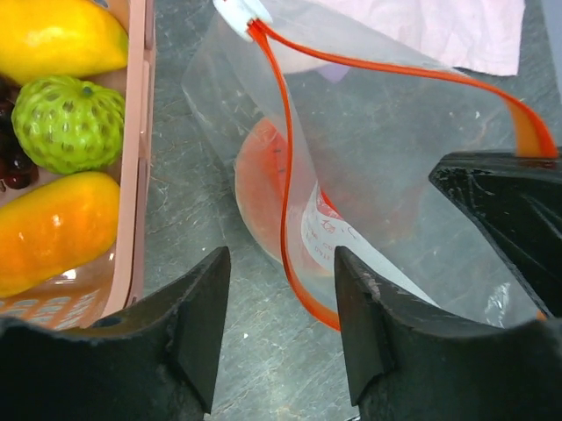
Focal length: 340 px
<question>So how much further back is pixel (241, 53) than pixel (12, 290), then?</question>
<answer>11.7 centimeters.</answer>
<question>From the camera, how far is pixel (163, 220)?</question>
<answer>32.2 centimeters.</answer>
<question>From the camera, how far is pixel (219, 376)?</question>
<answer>32.9 centimeters.</answer>
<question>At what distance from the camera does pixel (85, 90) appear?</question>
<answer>24.8 centimeters.</answer>
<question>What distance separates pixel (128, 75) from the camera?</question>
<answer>16.5 centimeters.</answer>
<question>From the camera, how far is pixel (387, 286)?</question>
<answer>9.8 centimeters.</answer>
